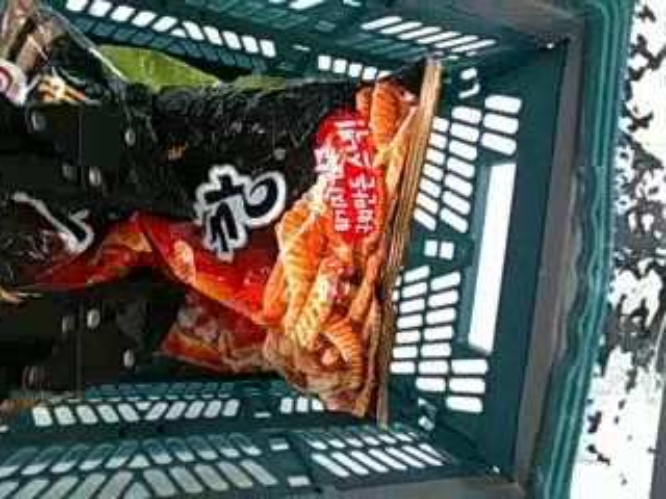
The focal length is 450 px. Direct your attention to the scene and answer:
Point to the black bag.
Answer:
(302,227)

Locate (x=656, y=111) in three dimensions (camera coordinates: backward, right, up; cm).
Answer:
(-148.8, 106.7, 45.7)

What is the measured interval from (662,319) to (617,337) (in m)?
0.23

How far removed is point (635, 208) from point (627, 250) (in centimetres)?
14.0

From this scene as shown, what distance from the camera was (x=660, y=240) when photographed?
5.084 feet

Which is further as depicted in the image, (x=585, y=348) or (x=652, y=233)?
(x=652, y=233)

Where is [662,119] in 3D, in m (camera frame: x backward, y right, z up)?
(-1.500, 1.097, 0.433)

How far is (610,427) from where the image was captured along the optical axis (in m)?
1.54

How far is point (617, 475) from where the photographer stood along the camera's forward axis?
61.82 inches

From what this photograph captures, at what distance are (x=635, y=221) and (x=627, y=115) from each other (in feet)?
1.14

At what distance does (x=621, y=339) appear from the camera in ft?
4.99

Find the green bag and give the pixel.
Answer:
(161, 67)

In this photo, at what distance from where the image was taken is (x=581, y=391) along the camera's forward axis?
17.0cm

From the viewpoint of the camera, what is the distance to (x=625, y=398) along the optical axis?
1552 mm

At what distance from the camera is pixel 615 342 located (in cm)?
151.0

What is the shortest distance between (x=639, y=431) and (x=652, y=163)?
93.8 centimetres

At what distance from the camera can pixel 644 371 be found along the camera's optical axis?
1576 mm
